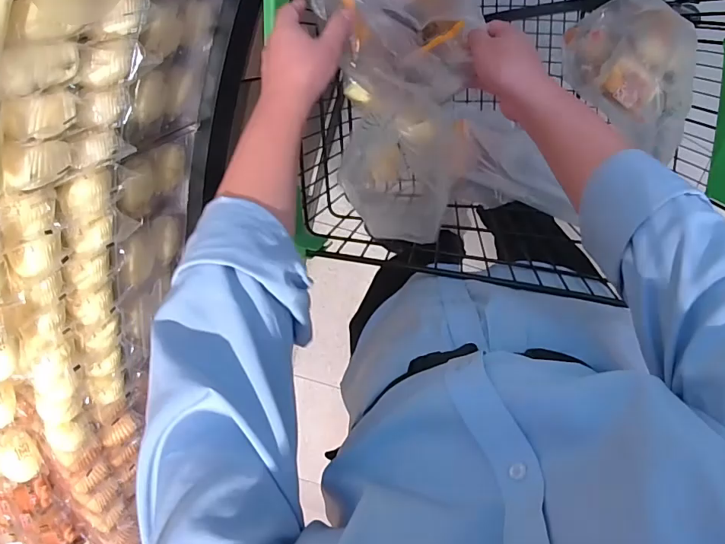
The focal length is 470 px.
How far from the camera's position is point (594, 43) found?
2.047 feet

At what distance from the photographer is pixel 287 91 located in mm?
389

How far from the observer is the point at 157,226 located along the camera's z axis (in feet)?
2.015

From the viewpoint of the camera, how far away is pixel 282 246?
33.6cm

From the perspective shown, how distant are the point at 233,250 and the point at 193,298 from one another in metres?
0.040

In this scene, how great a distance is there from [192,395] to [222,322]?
52mm

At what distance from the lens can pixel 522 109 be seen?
0.388 metres

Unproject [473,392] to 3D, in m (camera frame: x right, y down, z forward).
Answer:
(0.067, 0.073, 0.272)

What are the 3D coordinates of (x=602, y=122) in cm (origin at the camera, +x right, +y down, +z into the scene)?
(19.1, -13.3, 34.2)

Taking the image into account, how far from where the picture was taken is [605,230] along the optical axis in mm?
307

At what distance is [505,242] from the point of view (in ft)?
3.882

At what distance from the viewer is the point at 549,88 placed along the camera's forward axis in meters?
0.364

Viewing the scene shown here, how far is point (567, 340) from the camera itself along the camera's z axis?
0.371 metres

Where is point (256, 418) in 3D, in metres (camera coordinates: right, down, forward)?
(-0.066, 0.084, 0.266)
